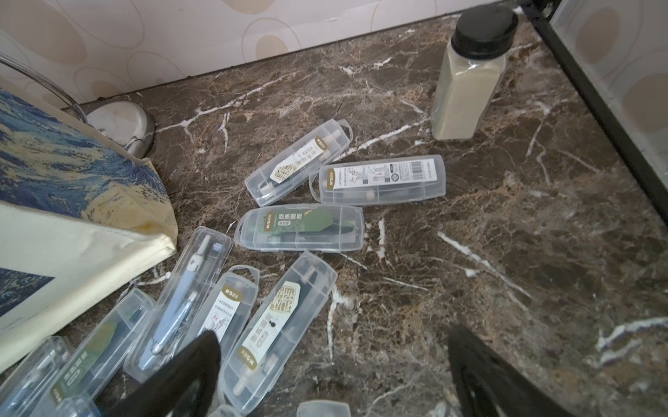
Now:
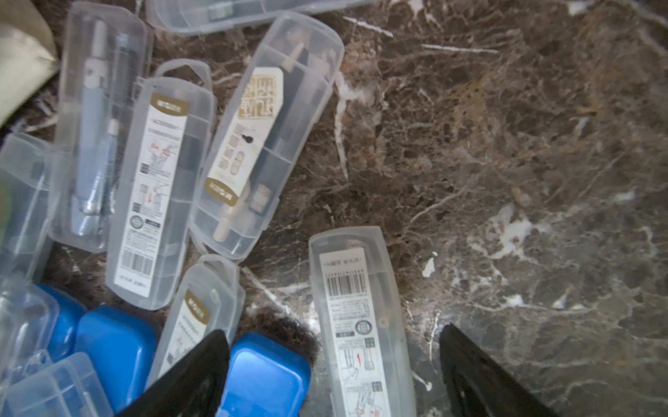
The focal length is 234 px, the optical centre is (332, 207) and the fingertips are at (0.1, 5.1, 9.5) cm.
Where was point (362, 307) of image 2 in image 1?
out of view
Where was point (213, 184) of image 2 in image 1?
[244, 351]
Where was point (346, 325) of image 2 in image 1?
out of view
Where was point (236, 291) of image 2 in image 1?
out of view
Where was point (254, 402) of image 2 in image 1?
out of view
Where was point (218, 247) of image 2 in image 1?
[234, 399]
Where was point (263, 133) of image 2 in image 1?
[282, 322]
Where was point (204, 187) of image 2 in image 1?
[237, 350]
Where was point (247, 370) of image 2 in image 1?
out of view
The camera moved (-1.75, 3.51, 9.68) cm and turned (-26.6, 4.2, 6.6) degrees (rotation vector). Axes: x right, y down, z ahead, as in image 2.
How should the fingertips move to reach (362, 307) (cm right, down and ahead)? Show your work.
Match in image 1: out of view, so can't triangulate
Estimated depth ≈ 12.5 cm
Right of the camera ≈ 1.6 cm
Down from the camera ≈ 5.0 cm
Offset = (right, down, depth) − fingertips = (1.6, 5.0, 12.5) − (0.1, 5.1, 9.5) = (1.5, -0.1, 3.0) cm
Between the fingers? no
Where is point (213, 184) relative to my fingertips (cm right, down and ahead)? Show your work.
Match in image 1: (244, 351)
Lens distortion: small, but non-square pixels can throw off triangulation
Estimated depth ≈ 13.1 cm
Right of the camera = (x − centre x) × depth ÷ focal length = (213 − 332) × 13.1 ÷ 234 = -6.7 cm
Down from the camera = (y − centre y) × depth ÷ focal length = (184 − 207) × 13.1 ÷ 234 = -1.3 cm
Offset = (right, down, depth) − fingertips = (-6.7, -1.3, 13.1) − (0.1, 5.1, 9.5) = (-6.8, -6.4, 3.6) cm
Between the fingers? no
